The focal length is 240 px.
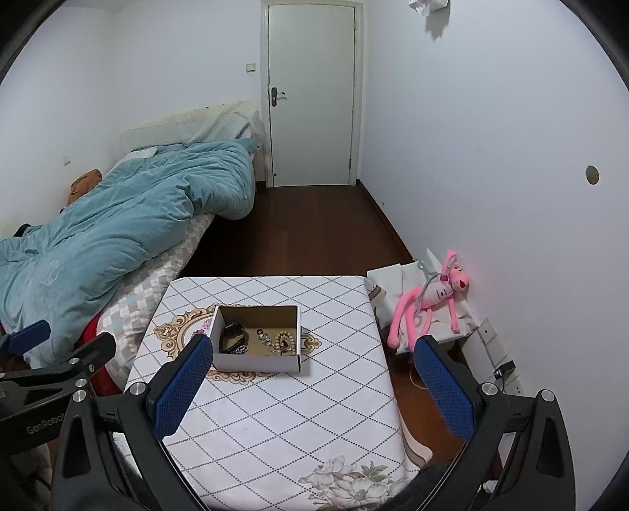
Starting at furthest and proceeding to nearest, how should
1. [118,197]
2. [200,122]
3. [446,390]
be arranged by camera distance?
[200,122] > [118,197] > [446,390]

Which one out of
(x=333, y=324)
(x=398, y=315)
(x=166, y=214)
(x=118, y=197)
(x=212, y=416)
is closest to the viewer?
(x=212, y=416)

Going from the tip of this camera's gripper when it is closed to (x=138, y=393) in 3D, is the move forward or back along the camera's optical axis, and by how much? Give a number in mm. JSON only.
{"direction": "back", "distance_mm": 70}

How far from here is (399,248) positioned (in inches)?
60.31

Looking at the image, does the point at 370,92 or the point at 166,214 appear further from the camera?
the point at 370,92

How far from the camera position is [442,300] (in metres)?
0.874

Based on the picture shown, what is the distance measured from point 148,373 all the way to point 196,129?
2.200m

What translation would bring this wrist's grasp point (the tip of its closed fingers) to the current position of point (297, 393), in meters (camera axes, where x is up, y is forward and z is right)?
(-0.203, 0.287, -0.029)

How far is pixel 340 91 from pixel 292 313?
2208mm

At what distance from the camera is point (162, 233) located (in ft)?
2.174

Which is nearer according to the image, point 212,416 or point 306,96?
point 212,416

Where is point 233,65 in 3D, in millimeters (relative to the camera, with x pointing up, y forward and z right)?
(1856, 1568, -731)

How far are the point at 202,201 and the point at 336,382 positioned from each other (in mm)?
853

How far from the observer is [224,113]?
1.775 meters

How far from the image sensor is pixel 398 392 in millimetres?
828

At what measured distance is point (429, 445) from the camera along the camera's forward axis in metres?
0.634

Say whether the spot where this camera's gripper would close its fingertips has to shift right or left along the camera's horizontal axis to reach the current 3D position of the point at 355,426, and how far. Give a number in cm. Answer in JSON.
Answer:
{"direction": "right", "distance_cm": 7.6}

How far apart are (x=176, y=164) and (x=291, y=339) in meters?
1.286

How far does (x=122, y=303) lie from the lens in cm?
51.5

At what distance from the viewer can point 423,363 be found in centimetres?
9.6

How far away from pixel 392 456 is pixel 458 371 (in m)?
0.380

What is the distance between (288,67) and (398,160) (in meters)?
1.397

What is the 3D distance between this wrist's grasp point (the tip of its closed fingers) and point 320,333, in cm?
41.6

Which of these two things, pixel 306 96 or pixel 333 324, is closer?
pixel 333 324

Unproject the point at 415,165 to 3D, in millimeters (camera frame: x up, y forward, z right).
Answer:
(564, 1178, 570)

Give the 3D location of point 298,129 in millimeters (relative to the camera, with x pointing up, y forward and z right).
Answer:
(1323, 2056, -131)

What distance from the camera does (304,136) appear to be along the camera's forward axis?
210.8 cm
